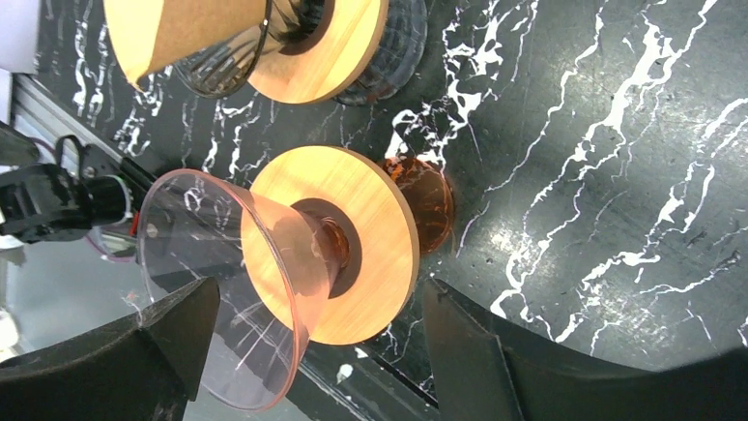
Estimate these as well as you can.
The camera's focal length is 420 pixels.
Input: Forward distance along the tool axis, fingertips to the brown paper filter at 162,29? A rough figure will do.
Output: Still 10cm.
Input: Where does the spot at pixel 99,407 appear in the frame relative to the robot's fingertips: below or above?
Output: The spot at pixel 99,407 appears below the robot's fingertips in the frame.
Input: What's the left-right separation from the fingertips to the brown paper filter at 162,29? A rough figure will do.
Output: About 7cm left, I think.
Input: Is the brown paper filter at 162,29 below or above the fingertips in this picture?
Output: In the picture, the brown paper filter at 162,29 is above the fingertips.
